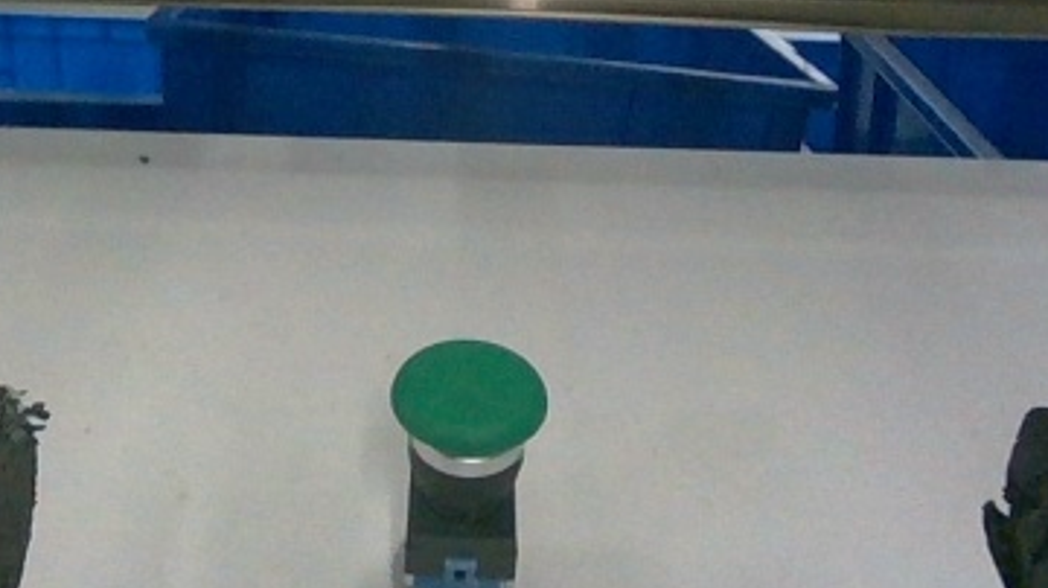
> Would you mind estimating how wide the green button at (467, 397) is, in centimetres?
Close to 3.9 centimetres.
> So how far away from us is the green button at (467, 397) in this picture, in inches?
I'd say 11.5 inches.
